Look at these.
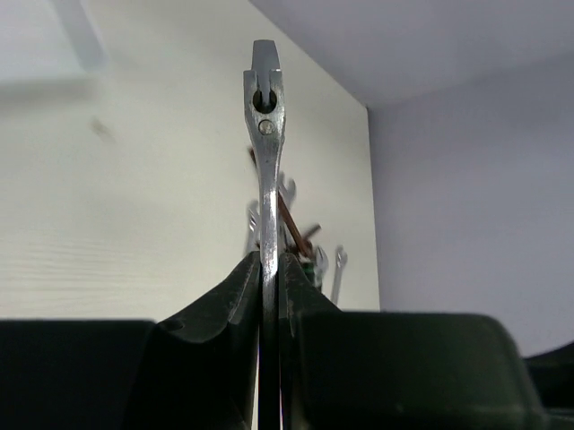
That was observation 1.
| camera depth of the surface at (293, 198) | 52.5 centimetres |
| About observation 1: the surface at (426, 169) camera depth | 79.9 centimetres |
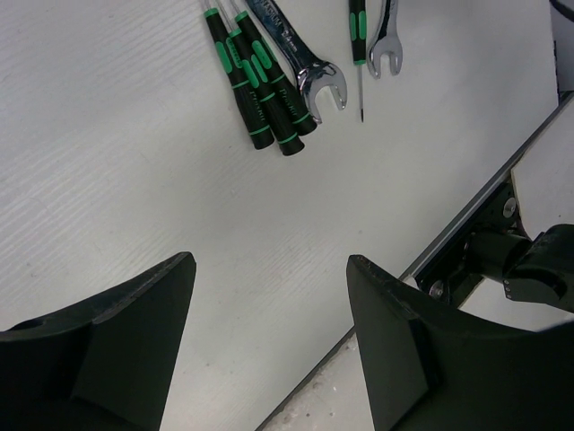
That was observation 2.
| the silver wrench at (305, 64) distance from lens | 27.2 centimetres |
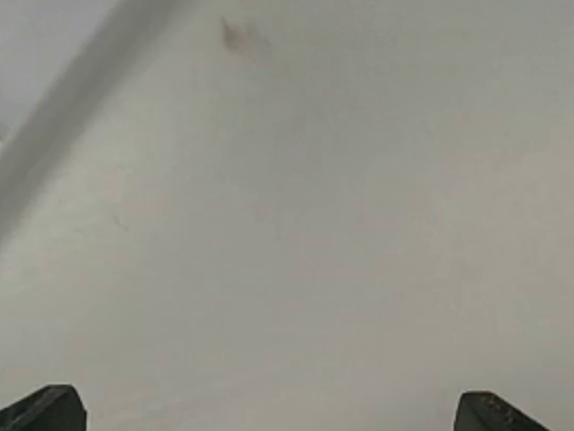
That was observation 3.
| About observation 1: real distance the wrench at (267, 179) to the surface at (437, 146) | 76.7 centimetres |
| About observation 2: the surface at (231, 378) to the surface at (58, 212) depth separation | 10.4 centimetres |
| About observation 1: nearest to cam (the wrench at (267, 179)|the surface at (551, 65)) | the wrench at (267, 179) |
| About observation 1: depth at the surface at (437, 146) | 78.9 centimetres |
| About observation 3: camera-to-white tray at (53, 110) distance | 32.9 centimetres |
